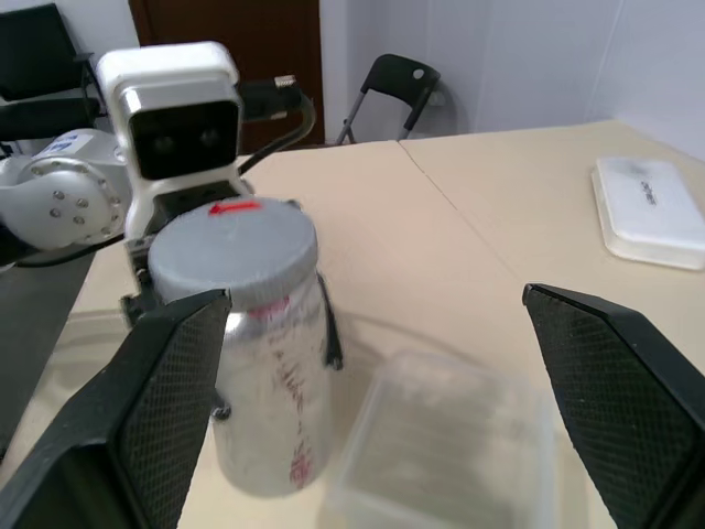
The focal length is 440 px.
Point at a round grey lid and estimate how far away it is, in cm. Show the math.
Location: (248, 247)
Endpoints: (150, 272), (315, 239)
Apparent size = √((315 − 150)² + (272 − 239)²) = 168 px
Real size ≈ 5.2 cm
Distance = focal length × real size ÷ apparent size = 440 × 5.2 ÷ 168 = 13.6 cm
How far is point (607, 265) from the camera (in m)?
0.429
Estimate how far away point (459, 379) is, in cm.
31.3
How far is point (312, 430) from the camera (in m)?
0.171
